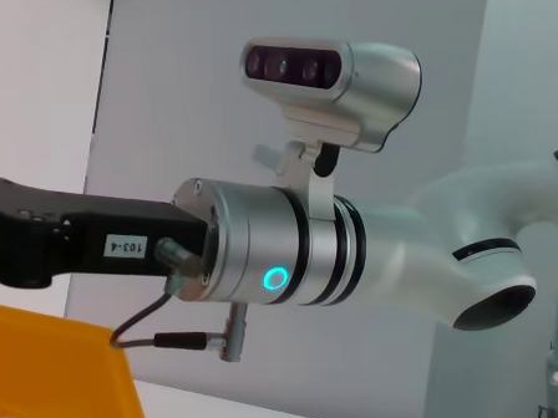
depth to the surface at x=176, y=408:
73.3 cm
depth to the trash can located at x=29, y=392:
48.1 cm
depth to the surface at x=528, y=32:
249.3 cm
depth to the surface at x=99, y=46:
82.7 cm
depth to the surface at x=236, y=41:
81.8 cm
